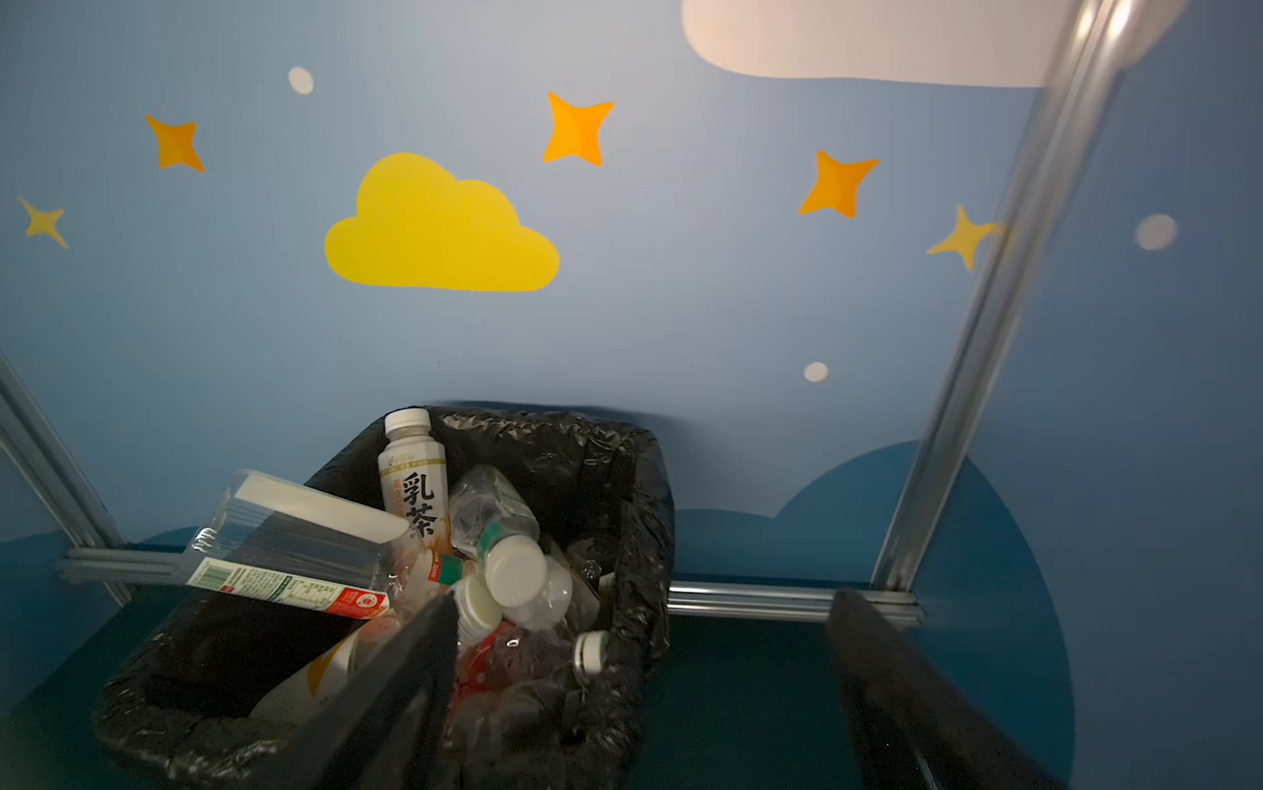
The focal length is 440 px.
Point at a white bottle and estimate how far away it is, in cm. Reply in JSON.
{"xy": [410, 462], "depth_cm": 42.3}
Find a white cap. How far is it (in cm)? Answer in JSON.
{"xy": [515, 569], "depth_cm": 31.7}
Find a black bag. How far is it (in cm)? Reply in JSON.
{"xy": [173, 728], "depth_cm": 23.4}
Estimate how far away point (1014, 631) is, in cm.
44.7
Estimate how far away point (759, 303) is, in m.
0.482
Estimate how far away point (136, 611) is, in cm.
69.6
